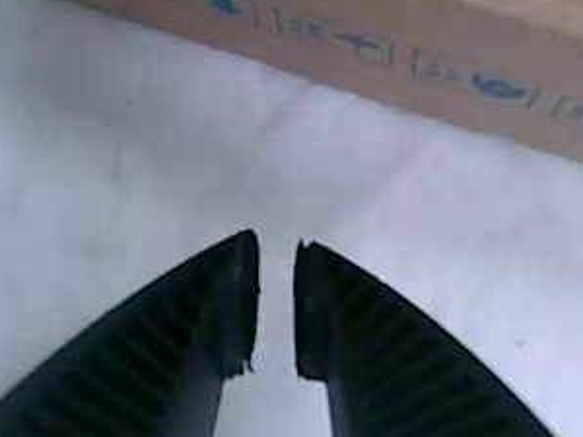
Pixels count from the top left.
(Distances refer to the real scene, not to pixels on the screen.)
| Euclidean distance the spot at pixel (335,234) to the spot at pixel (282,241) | 1 cm |
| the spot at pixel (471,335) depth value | 16 cm |
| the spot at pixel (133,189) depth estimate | 17 cm |
